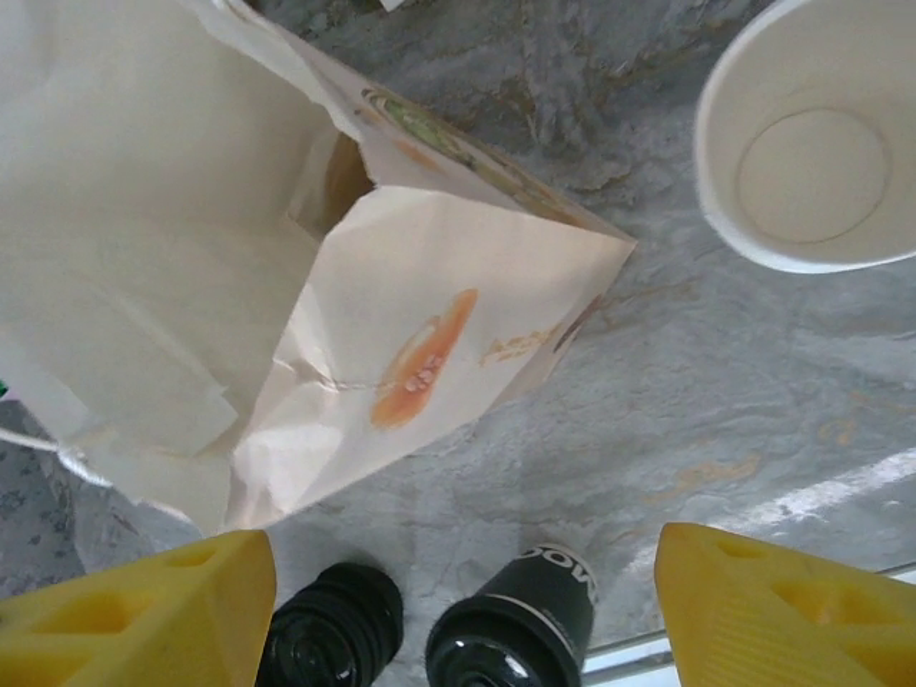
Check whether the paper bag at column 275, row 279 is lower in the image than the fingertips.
no
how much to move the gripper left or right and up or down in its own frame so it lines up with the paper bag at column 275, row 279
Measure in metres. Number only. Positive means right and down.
-0.102, 0.028
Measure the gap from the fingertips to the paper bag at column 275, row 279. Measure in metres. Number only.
0.250
